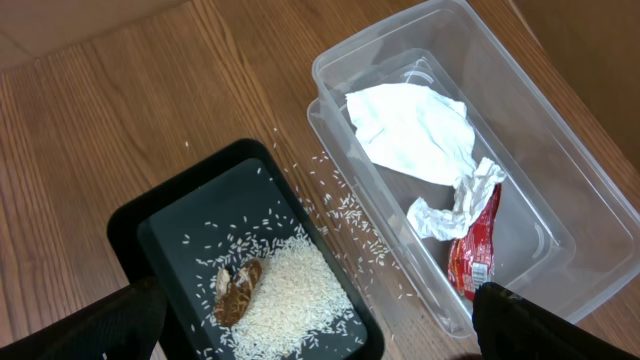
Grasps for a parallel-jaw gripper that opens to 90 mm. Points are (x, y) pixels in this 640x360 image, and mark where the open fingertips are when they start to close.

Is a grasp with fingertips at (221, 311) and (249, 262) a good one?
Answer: No

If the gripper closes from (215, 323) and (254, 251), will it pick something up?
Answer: Yes

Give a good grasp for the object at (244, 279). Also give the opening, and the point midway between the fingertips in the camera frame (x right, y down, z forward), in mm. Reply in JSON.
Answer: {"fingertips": [[225, 261], [253, 325]], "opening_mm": 75, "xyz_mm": [-90, 122, 355]}

